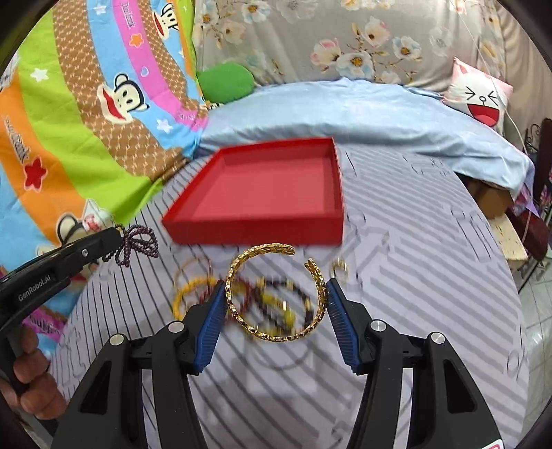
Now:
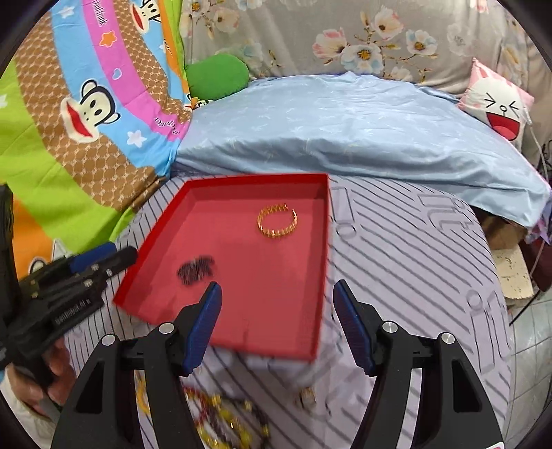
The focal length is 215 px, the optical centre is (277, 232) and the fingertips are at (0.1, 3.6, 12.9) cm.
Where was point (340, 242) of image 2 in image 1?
[346, 180]
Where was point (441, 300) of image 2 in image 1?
[429, 211]
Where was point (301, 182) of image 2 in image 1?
[312, 145]
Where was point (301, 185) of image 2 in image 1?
[313, 147]
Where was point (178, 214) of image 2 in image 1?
[213, 172]
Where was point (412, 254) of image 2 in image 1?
[401, 186]
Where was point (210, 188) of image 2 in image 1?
[240, 153]
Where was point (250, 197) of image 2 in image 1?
[272, 159]
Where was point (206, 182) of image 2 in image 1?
[236, 149]
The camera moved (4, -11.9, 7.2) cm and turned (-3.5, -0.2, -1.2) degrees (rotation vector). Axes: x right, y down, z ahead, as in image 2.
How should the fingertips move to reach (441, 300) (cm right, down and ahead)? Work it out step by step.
Same point in image 1: (429, 211)
Lens distortion: too large to triangulate
Depth: about 18.2 cm
Right of the camera: about 18.8 cm
Down from the camera: about 7.8 cm
From the fingertips = (right, down, depth) - fingertips = (18.8, 7.8, 18.2) - (0.1, 3.6, 12.9) = (18.7, 4.2, 5.3) cm
Is that point where the fingertips would close? no
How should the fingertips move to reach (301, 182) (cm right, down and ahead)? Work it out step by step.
Same point in image 1: (312, 145)
Lens distortion: too large to triangulate
Depth: about 30.9 cm
Right of the camera = (x - centre x) * depth / focal length = (301 - 277) * 30.9 / 215 = 3.4 cm
Down from the camera = (y - centre y) * depth / focal length = (182 - 232) * 30.9 / 215 = -7.2 cm
From the fingertips = (right, down, depth) - fingertips = (3.4, -7.2, 30.9) - (0.1, 3.6, 12.9) = (3.3, -10.8, 18.0) cm
Is that point where the fingertips would close? no
